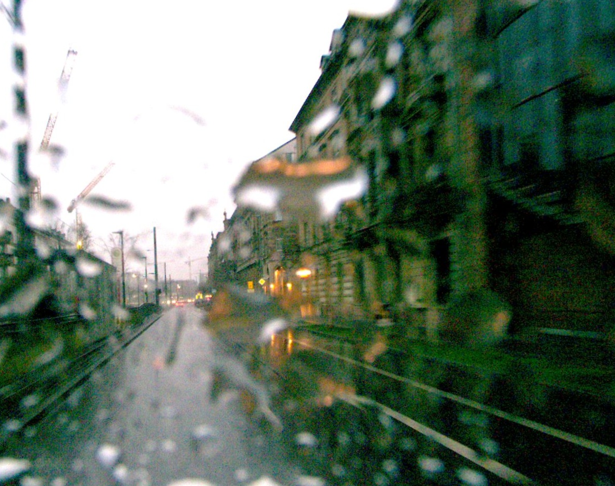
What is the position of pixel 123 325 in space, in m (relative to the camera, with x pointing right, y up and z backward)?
(-7.79, -3.41, -20.42)

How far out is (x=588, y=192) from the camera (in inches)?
556

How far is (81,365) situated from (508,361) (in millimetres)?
9295

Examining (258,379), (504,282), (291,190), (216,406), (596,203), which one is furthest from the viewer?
(291,190)

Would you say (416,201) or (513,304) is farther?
(513,304)

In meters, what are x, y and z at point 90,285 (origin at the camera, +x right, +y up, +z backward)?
(-5.99, -1.10, -13.20)

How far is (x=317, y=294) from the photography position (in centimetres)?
4098

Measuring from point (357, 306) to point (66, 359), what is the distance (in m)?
22.8

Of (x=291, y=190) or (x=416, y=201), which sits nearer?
(x=416, y=201)

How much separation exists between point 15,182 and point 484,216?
1545 cm

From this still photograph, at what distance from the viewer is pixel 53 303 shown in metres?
10.5

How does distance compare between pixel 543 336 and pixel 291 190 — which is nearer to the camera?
pixel 543 336

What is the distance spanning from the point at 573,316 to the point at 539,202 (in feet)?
14.4

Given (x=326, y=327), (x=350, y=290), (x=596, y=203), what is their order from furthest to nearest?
1. (x=350, y=290)
2. (x=326, y=327)
3. (x=596, y=203)

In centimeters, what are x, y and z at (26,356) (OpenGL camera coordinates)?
(-435, -171, -709)

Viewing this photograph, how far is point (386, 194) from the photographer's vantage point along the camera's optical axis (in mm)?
24656

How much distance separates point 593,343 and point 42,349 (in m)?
13.1

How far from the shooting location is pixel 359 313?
31074 mm

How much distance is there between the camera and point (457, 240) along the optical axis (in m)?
20.8

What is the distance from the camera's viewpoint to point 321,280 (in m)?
39.3

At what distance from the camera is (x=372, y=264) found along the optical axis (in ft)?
92.7

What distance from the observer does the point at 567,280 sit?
1750 cm

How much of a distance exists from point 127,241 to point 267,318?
2075cm
